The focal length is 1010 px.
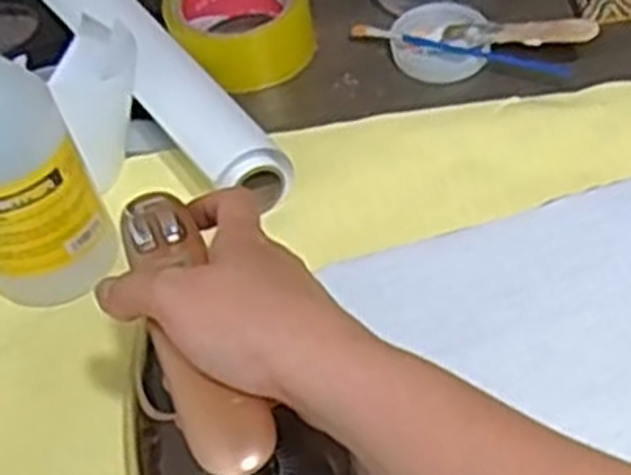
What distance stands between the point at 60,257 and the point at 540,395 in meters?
0.280

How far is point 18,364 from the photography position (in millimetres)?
602

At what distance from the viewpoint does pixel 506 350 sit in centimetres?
55.7

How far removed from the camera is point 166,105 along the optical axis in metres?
0.648

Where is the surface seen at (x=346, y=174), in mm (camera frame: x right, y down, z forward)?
(21, -39, 650)

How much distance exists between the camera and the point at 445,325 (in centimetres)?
57.4

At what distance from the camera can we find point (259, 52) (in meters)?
0.745

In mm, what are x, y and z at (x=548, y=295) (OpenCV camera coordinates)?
(137, 33, 579)

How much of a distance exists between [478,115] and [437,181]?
0.213ft

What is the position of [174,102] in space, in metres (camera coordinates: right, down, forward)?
(-0.083, -0.080, 0.649)

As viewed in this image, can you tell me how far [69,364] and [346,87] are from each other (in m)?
0.274

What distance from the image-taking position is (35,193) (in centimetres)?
56.9

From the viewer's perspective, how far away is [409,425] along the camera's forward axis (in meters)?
0.351

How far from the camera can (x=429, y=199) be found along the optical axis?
0.638 metres

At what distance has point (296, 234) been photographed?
2.080 ft
